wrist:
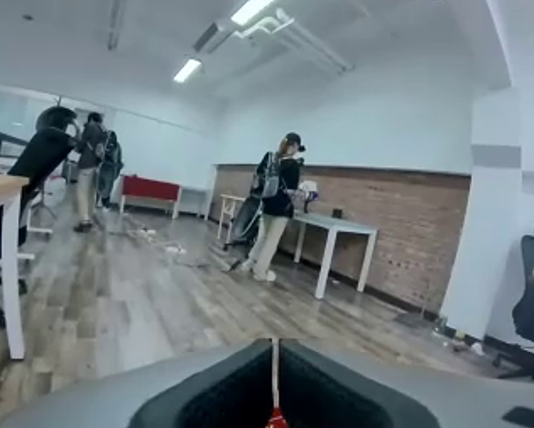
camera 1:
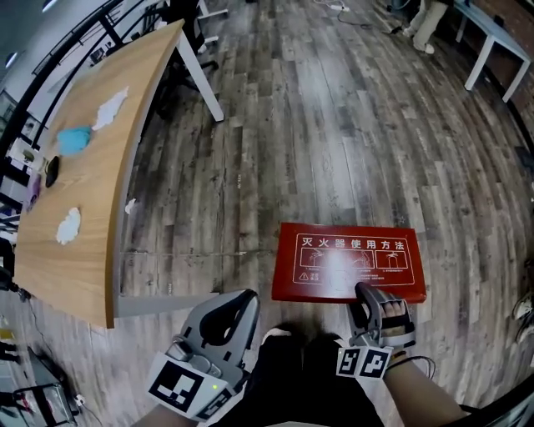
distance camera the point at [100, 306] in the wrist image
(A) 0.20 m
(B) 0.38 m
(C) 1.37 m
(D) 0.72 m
(C) 1.37 m

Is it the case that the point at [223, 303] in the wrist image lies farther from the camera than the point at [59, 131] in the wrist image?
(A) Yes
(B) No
(A) Yes

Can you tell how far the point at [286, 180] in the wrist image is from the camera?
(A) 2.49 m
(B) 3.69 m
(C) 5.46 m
(A) 2.49 m

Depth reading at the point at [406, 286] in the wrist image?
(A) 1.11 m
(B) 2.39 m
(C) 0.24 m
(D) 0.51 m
(B) 2.39 m

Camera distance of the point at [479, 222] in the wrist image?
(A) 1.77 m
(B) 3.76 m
(A) 1.77 m

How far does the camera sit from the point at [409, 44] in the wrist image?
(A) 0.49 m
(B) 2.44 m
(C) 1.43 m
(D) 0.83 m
(B) 2.44 m

